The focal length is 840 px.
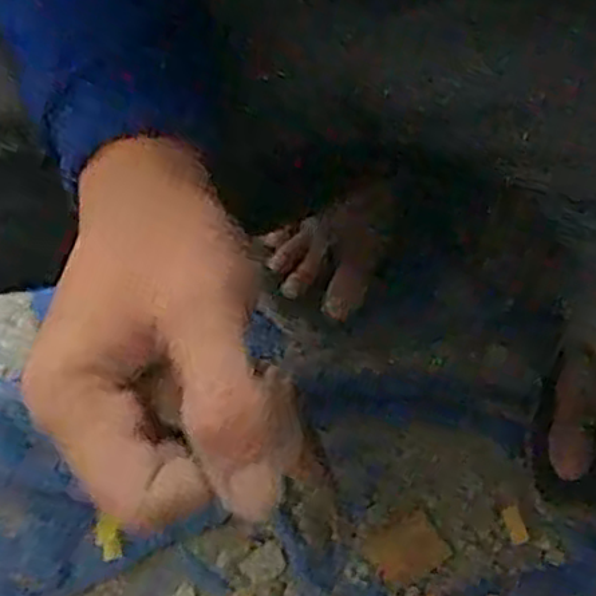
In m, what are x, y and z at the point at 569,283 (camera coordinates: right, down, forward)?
(0.199, -0.010, 0.608)

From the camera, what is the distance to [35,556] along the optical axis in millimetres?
572

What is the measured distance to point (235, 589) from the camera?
0.547 metres

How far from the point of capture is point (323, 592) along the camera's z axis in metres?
0.542

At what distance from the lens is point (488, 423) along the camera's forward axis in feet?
1.942

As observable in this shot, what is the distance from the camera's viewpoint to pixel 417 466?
0.585 m

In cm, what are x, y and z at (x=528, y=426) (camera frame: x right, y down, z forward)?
(16.6, 9.1, 58.5)

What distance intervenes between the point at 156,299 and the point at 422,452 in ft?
1.255

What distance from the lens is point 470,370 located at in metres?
0.608

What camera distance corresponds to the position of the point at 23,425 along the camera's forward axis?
0.620m

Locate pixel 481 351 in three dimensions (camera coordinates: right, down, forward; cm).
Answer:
(13.6, 3.9, 61.1)

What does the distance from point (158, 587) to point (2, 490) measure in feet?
0.441

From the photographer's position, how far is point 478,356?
610mm

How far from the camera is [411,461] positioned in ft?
1.925

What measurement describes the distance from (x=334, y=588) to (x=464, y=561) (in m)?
0.092
